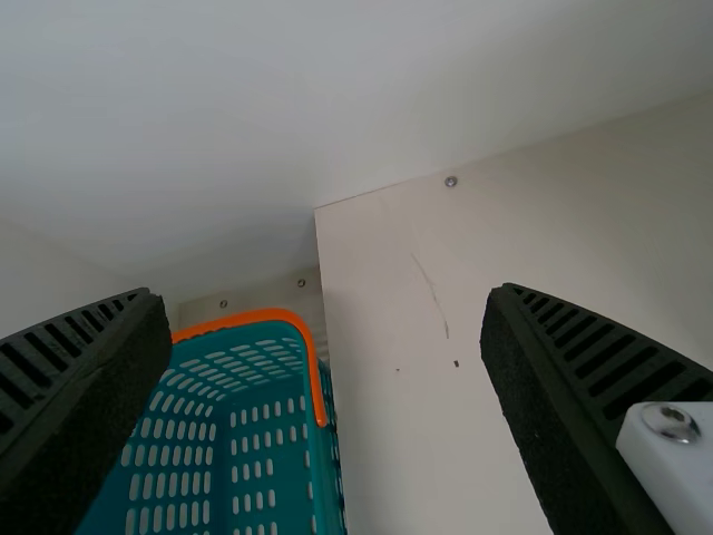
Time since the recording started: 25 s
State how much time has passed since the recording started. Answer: 25 seconds
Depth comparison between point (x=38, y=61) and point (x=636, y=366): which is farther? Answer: Point (x=38, y=61).
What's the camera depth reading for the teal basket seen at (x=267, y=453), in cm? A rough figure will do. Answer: 59 cm.
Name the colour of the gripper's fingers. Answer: The gripper's fingers are black.
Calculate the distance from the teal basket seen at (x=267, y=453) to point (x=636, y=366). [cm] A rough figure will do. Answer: 59 cm.
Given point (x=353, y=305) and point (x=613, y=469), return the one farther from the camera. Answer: Point (x=353, y=305).
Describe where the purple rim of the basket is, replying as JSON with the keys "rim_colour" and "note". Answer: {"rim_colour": "orange", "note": "The rim is not purple; it is orange and runs along the top edge of the basket, at the lower left of the photo."}
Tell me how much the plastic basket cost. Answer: The photo can't show what the basket cost, so I can't tell.
